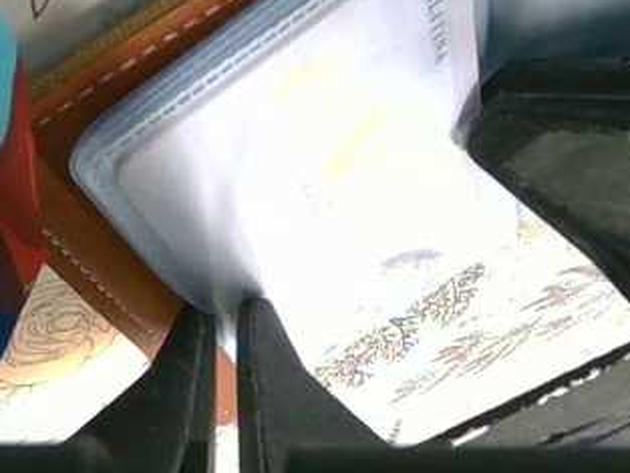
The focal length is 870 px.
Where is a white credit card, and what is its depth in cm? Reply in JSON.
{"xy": [308, 190], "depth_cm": 13.6}
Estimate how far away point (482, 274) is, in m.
0.199
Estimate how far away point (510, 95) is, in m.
0.136
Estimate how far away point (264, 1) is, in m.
0.109
